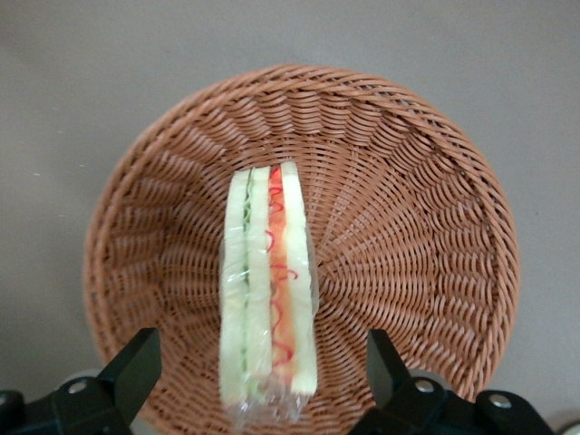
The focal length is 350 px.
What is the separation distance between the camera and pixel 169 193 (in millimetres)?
257

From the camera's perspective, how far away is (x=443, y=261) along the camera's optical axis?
0.900 feet

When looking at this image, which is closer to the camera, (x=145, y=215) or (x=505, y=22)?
(x=145, y=215)

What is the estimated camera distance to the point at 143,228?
25.2 centimetres

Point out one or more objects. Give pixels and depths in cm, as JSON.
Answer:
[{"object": "sandwich", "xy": [267, 290], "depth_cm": 17.6}, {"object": "basket", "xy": [408, 263], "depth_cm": 27.6}]

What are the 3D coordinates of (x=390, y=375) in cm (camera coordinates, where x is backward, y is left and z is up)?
(-11.4, -3.2, -5.0)

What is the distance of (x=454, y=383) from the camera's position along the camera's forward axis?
254 millimetres

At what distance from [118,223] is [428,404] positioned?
0.693 ft

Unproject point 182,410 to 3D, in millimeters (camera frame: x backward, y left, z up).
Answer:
(-262, 83, -142)

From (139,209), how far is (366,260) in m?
0.17

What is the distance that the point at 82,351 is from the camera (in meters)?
0.30

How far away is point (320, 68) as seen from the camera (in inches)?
8.41

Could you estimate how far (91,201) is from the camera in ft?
0.92

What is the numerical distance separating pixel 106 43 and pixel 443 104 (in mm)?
263

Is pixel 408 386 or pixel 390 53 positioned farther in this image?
pixel 390 53

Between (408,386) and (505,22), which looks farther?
(505,22)

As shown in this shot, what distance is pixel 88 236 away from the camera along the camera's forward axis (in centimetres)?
22.8

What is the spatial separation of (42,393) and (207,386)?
0.15 m
